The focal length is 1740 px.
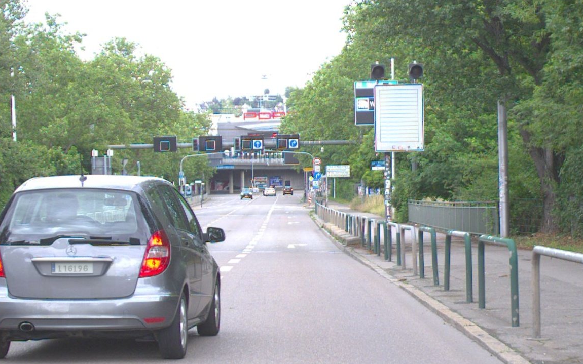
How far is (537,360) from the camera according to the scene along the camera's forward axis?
14.4m

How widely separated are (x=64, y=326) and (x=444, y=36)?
33284 millimetres

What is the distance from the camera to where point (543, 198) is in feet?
172

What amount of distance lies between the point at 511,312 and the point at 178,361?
286 inches

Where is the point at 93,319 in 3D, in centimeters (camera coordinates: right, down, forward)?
(-153, 106, 1343)

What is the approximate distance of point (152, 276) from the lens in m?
13.4

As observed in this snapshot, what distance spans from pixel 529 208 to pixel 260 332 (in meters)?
34.8

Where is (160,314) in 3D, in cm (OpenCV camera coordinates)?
(-103, 103, 1358)

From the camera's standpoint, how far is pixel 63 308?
13663 mm

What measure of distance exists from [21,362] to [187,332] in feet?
5.01

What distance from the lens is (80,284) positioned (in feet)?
44.5

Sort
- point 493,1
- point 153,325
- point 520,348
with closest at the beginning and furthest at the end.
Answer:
point 153,325, point 520,348, point 493,1

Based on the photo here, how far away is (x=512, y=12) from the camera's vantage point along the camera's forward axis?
44.0 m

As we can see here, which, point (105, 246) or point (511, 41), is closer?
point (105, 246)

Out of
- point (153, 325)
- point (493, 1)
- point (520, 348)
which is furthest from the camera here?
point (493, 1)

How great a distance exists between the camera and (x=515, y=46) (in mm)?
46490

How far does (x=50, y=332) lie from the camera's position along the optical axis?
13527 mm

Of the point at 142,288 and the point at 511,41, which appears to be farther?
the point at 511,41

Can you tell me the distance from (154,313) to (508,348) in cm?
369

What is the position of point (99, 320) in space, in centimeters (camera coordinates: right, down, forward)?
(-148, 106, 1340)

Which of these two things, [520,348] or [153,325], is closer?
[153,325]

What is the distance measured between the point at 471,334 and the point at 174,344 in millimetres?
4827

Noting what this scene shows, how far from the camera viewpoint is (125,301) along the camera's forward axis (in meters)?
13.5
